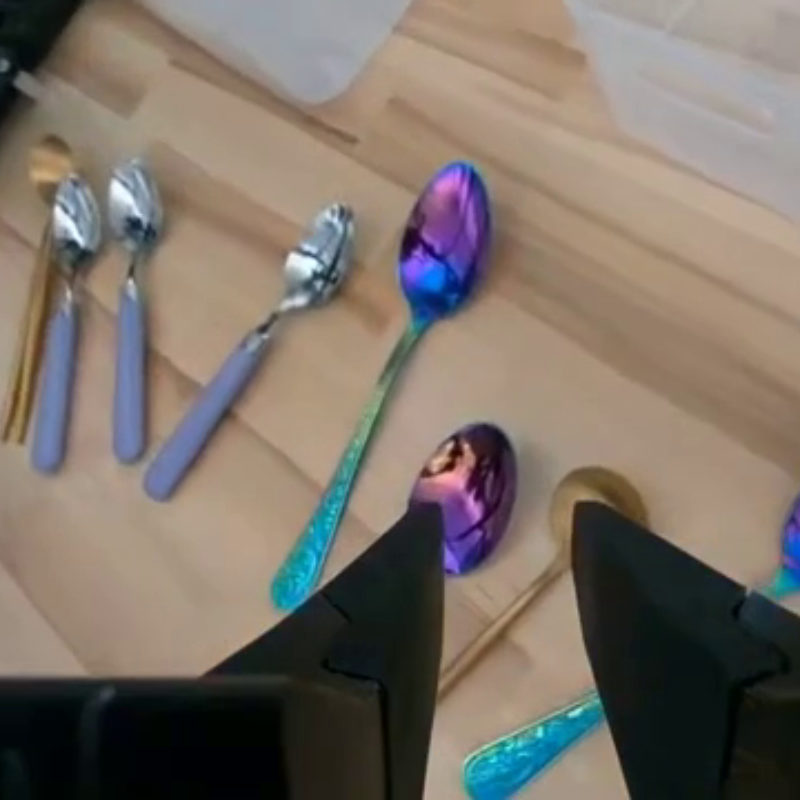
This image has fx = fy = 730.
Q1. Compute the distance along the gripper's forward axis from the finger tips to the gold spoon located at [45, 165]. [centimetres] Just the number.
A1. 33

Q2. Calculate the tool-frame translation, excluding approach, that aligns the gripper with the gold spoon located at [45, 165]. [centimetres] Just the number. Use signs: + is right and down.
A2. -24, -4

